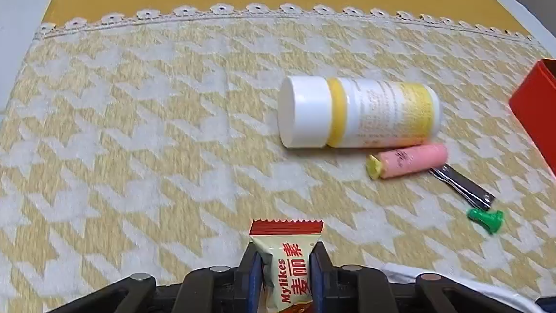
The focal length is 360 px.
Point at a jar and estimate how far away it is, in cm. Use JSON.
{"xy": [318, 112], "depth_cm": 20.7}
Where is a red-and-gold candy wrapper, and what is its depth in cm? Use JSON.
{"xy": [289, 241], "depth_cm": 14.6}
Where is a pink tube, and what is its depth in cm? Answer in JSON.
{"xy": [407, 160], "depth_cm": 23.2}
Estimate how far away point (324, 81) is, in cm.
21.7
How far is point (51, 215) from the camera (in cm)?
17.8
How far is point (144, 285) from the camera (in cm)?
9.5
